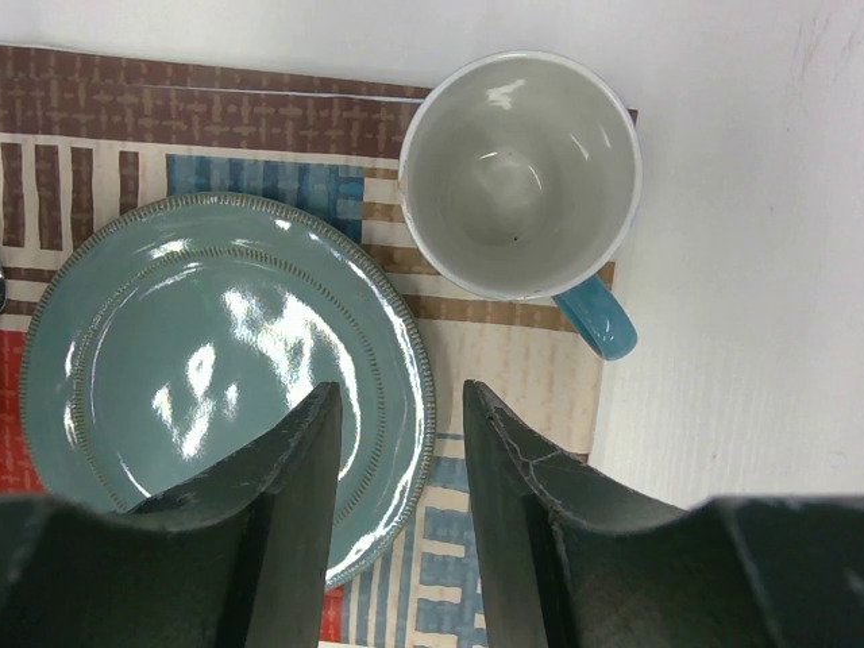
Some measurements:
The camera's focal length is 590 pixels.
Is there more horizontal room between the plate at column 220, row 304 and the right edge of the photo than between it and the left edge?
yes
To set a cup down as far from the plate at column 220, row 304 as possible, which side of the image should it go on, right or left?
right
Sharing only one half of the picture, right or left, which half would mostly leave out the blue handle?
left
